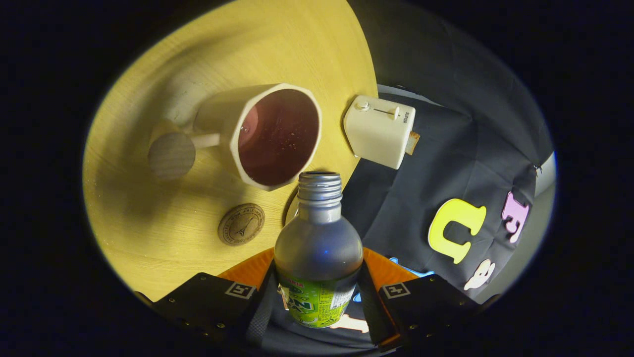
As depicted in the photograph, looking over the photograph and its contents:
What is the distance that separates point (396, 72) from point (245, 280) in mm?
1015

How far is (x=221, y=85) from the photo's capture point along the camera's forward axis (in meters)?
0.11

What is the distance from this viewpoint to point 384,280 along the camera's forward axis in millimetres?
80

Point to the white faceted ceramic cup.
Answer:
(270,135)

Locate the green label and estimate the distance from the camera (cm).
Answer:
[318,304], 9.1 cm

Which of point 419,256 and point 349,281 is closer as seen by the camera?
point 349,281

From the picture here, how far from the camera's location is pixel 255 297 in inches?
2.44

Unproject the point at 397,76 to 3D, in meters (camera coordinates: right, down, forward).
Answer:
(0.417, -0.675, 0.613)

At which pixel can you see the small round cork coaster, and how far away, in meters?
(241, 224), 0.214 meters

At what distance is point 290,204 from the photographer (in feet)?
1.03

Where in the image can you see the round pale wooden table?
(143,233)

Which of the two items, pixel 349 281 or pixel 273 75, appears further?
pixel 273 75

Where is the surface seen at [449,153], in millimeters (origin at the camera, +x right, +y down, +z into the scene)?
(647, -182, 619)

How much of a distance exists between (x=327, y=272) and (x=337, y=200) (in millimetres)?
52

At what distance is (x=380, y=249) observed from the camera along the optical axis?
633mm

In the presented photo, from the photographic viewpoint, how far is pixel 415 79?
0.56 meters

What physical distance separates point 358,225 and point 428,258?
1.307 feet

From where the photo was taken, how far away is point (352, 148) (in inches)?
18.17

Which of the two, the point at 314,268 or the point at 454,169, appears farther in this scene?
the point at 454,169

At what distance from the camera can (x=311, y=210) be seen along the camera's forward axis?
0.09m

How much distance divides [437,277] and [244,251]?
282 millimetres
